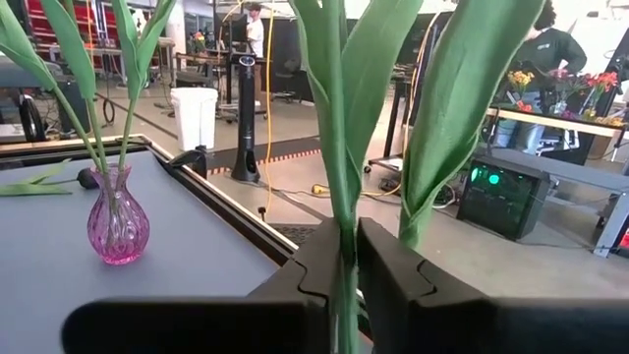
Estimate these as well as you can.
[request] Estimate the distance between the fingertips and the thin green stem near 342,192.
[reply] Close to 15mm.
